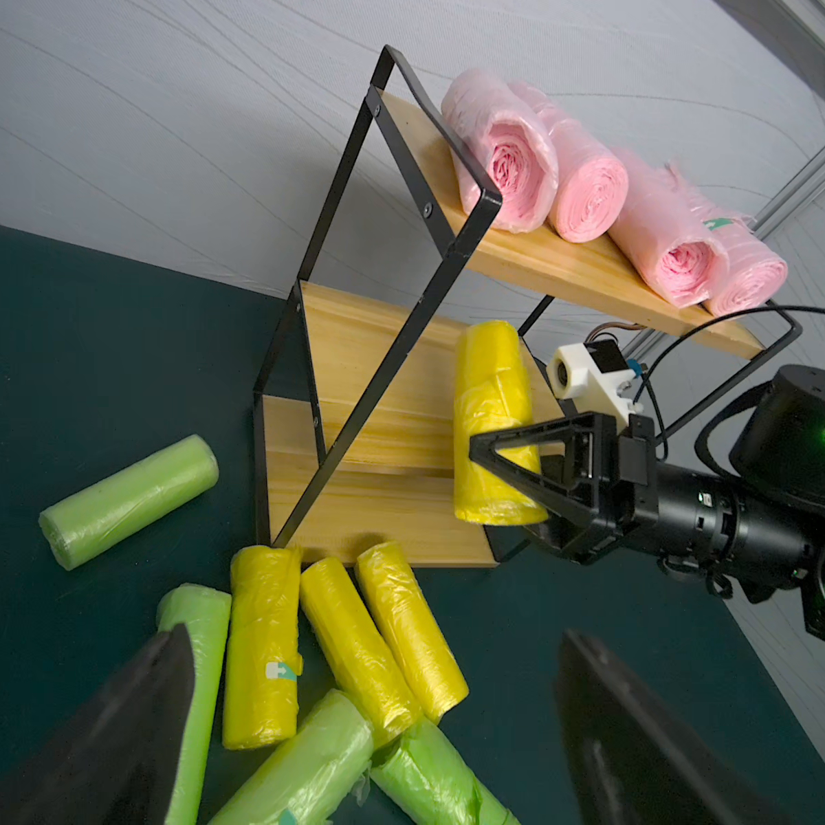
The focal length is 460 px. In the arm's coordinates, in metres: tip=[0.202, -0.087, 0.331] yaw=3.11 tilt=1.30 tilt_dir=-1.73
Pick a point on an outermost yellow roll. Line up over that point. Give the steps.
Outermost yellow roll: at (386, 577)
Where the gripper would land: below the picture
Gap right in the picture ~ 0.132 m
Gap up in the picture ~ 0.167 m
Picture right, in the arm's axes = (cos(yaw), sin(yaw)) = (cos(3.11), sin(3.11)) = (-1.000, 0.032)
Picture up, in the arm's axes = (-sin(yaw), cos(yaw)) = (-0.032, -1.000)
Move = gap right * picture right + gap up * picture up = 0.132 * (-1.000, 0.032) + 0.167 * (-0.032, -1.000) = (-0.137, -0.163) m
Target = tip + move = (0.202, -0.087) + (-0.137, -0.163) = (0.065, -0.250) m
Distance to move = sqrt((-0.137)**2 + (-0.163)**2) = 0.213 m
Lined up to begin with (within 0.02 m)? 0.213 >= 0.02, so no
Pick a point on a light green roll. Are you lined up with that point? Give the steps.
Light green roll: at (97, 517)
Where the gripper would land: below the picture
Gap right in the picture ~ -0.113 m
Gap up in the picture ~ 0.168 m
Picture right, in the arm's axes = (cos(yaw), sin(yaw)) = (cos(3.11), sin(3.11)) = (-1.000, 0.032)
Picture up, in the arm's axes = (-sin(yaw), cos(yaw)) = (-0.032, -1.000)
Move = gap right * picture right + gap up * picture up = -0.113 * (-1.000, 0.032) + 0.168 * (-0.032, -1.000) = (0.108, -0.172) m
Target = tip + move = (0.202, -0.087) + (0.108, -0.172) = (0.310, -0.259) m
Distance to move = sqrt(0.108**2 + (-0.172)**2) = 0.203 m
Lined up (within 0.02 m)? 0.203 >= 0.02, so no
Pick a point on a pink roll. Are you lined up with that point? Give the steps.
Pink roll: at (491, 118)
Where the gripper would land: below the picture
Gap right in the picture ~ 0.034 m
Gap up in the picture ~ 0.216 m
Picture right, in the arm's axes = (cos(yaw), sin(yaw)) = (cos(3.11), sin(3.11)) = (-1.000, 0.032)
Picture up, in the arm's axes = (-sin(yaw), cos(yaw)) = (-0.032, -1.000)
Move = gap right * picture right + gap up * picture up = 0.034 * (-1.000, 0.032) + 0.216 * (-0.032, -1.000) = (-0.041, -0.215) m
Target = tip + move = (0.202, -0.087) + (-0.041, -0.215) = (0.161, -0.302) m
Distance to move = sqrt((-0.041)**2 + (-0.215)**2) = 0.219 m
Lined up (within 0.02 m)? 0.219 >= 0.02, so no
